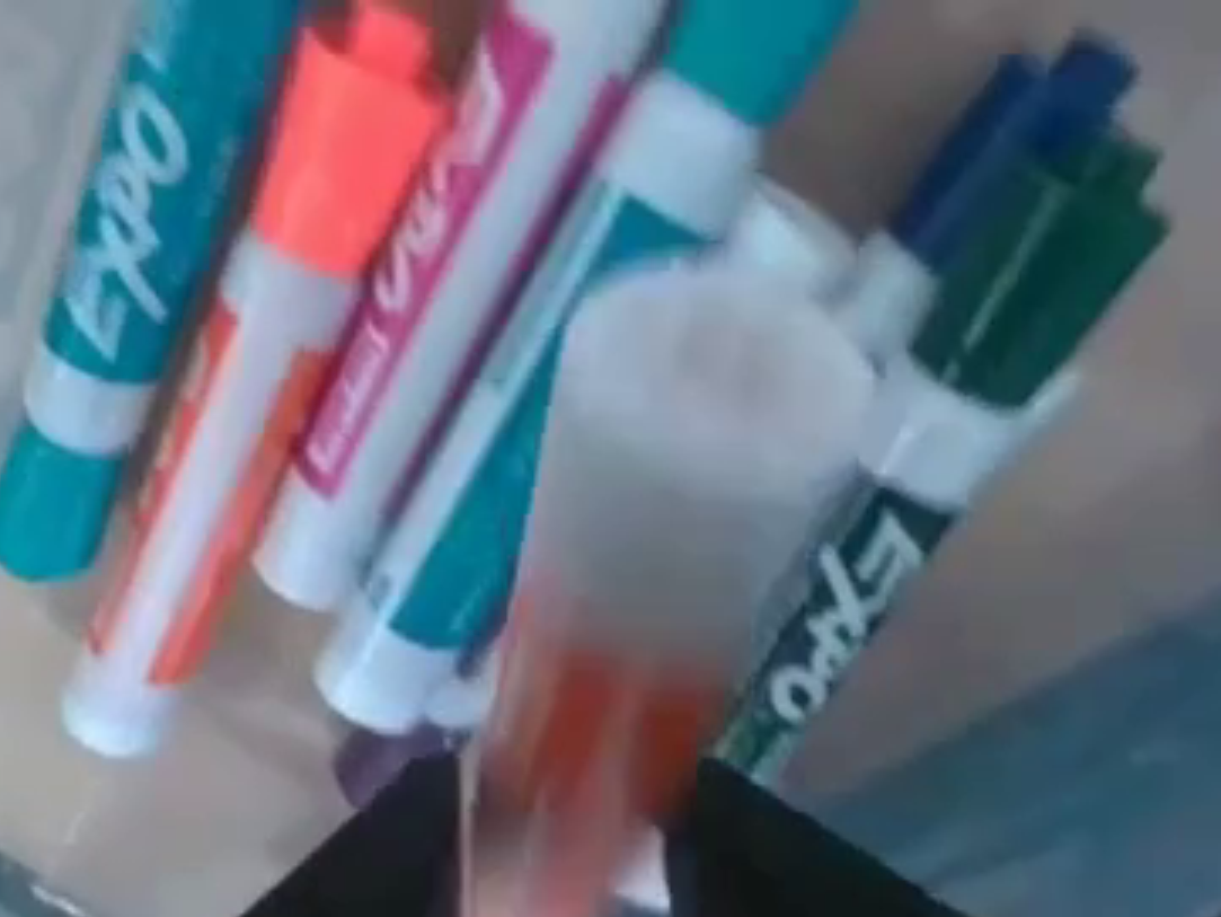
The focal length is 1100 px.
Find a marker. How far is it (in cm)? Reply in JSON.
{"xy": [363, 106], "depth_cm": 12.2}
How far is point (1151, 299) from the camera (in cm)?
15.3
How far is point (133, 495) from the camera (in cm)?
16.4
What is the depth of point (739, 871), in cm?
8.2
